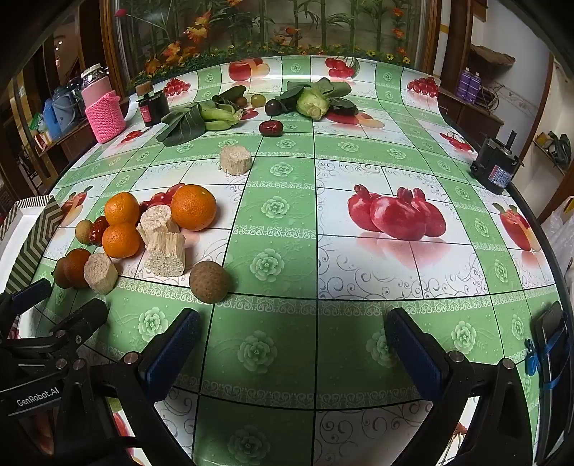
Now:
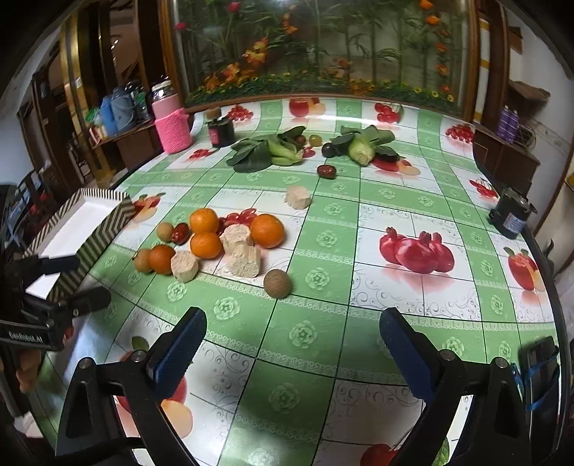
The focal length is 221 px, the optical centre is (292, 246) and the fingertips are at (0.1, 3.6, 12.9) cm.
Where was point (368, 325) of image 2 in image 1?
[351, 325]
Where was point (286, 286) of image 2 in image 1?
[222, 283]
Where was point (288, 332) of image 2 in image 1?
[235, 351]
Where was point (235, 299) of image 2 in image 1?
[162, 310]
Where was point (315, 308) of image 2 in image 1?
[269, 309]
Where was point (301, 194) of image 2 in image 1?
[239, 155]
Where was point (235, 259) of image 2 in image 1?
[150, 254]
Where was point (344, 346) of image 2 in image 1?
[320, 362]
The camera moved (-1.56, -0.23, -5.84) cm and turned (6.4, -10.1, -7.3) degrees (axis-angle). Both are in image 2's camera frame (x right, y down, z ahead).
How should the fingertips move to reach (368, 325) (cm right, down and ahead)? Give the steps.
Same point in image 1: (351, 325)
Lens distortion: small
With the camera's turn undone = (351, 325) rotated by (-6.4, 10.1, 7.3) degrees = (386, 371)
Parallax in y = 371 - 325 = 46 px
Pixels from centre = 371 - 246 = 125 px
Depth = (focal length · move down - pixels from centre · move ahead) / parallax = (221 · (-0.23) - 125 · (-5.84)) / 46 = (-50.83 - (-730)) / 46 = 679.17 / 46 = 14.8 cm
Right of the camera ≈ 5.6 cm
Down from the camera ≈ 5.8 cm
Offset = (right, down, depth) - fingertips = (5.6, 5.8, 14.8) - (0.1, 3.6, 12.9) = (5.5, 2.2, 1.9) cm
Between the fingers? no
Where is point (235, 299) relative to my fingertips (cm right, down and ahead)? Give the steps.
Same point in image 1: (162, 310)
Lens distortion: too large to triangulate
Depth ≈ 18.0 cm
Right of the camera ≈ -4.9 cm
Down from the camera ≈ 4.5 cm
Offset = (right, down, depth) - fingertips = (-4.9, 4.5, 18.0) - (0.1, 3.6, 12.9) = (-5.0, 0.9, 5.1) cm
Between the fingers? no
